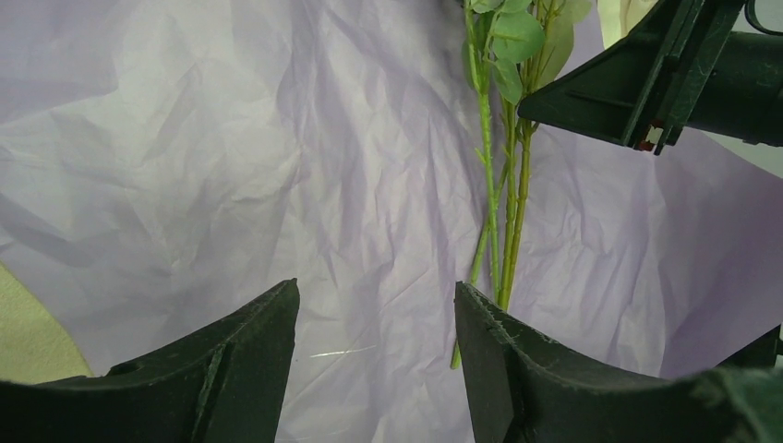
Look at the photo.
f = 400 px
From the fingertips, the distance to the paper @ (x=240, y=138) comes to 0.102 m.
